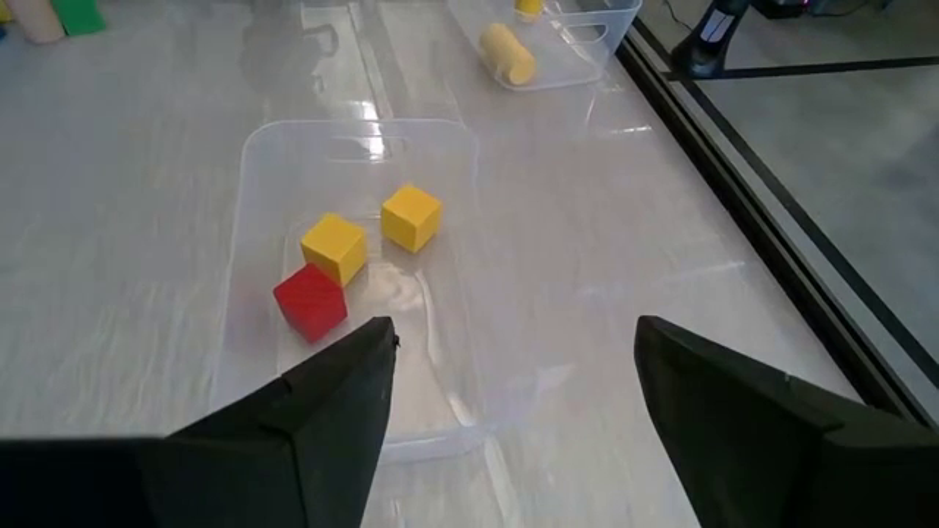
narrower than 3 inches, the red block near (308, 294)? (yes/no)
Yes
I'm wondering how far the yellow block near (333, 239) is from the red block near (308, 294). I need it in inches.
Around 1.6 inches.
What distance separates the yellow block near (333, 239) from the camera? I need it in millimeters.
I'd estimate 300 millimeters.
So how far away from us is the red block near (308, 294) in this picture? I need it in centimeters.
Close to 27.5 centimeters.
